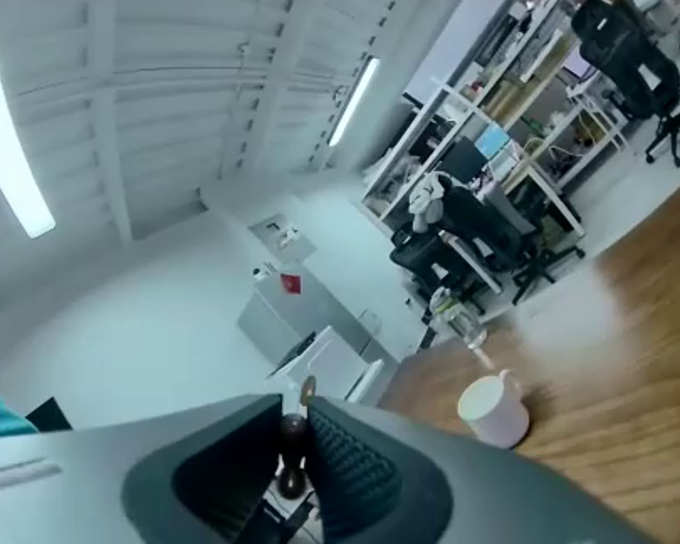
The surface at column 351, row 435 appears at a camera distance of 79 mm.
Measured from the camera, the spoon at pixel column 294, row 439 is 98 mm away.
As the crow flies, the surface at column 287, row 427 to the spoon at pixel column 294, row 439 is 6 mm.
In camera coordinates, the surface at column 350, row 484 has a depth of 79 mm.
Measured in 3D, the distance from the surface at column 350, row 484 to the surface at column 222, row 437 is 50 mm.
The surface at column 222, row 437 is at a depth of 65 mm.
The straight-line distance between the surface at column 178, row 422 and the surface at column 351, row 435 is 59 mm.
